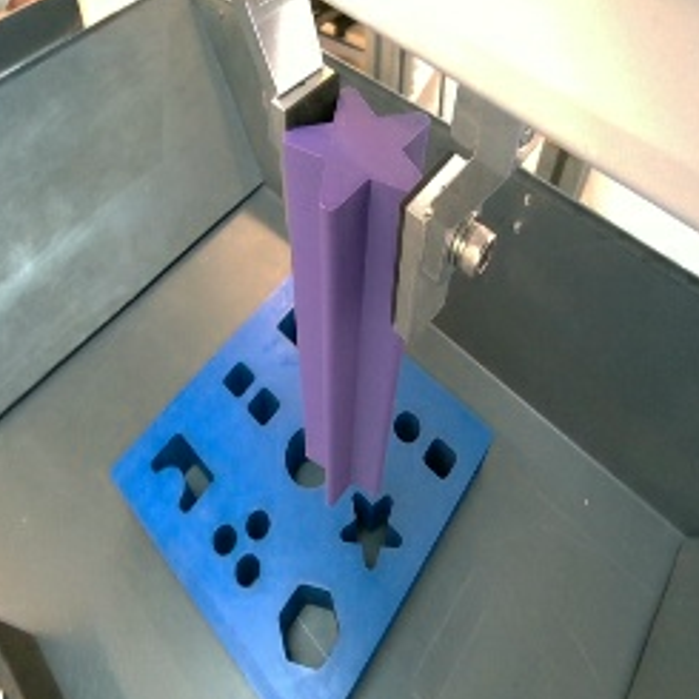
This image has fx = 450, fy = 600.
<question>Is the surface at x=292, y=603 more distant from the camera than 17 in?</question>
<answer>no</answer>
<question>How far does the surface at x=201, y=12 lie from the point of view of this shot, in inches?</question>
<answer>roughly 20.4 in</answer>
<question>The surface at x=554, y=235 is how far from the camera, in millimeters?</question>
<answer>roughly 348 mm</answer>
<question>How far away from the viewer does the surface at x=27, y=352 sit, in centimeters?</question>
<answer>roughly 44.3 cm</answer>
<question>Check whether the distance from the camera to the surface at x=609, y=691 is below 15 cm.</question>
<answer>no</answer>
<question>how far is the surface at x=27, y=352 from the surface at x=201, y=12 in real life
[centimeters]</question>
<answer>roughly 34.7 cm</answer>
